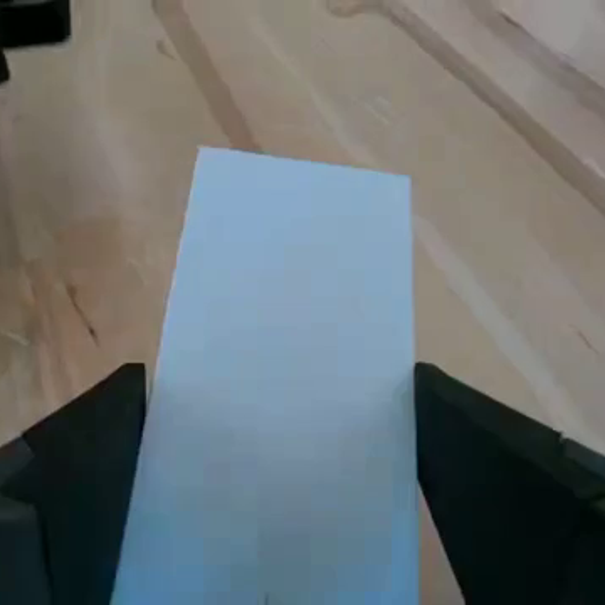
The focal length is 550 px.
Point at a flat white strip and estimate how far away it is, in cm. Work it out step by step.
Pixel: (289, 320)
Edge pixels: (153, 376), (412, 376)
Span in the image = 412 - 153 = 259 px
Real span ≈ 4.8 cm
Depth = focal length · real span / span in the image = 550 · 4.8 / 259 = 10.2 cm
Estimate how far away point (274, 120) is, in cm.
23.9
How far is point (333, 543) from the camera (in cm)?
8.9
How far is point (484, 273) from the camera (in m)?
0.190
